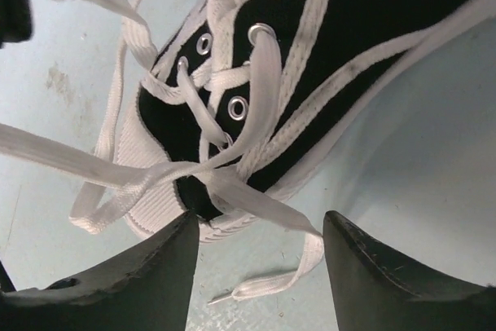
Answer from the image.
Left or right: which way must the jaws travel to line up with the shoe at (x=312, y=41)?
right

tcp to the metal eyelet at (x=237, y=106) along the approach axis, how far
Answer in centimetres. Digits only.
1.7

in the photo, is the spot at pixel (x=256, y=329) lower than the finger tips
yes

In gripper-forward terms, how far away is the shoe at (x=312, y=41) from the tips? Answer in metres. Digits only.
0.013

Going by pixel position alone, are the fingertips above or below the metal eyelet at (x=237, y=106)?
below

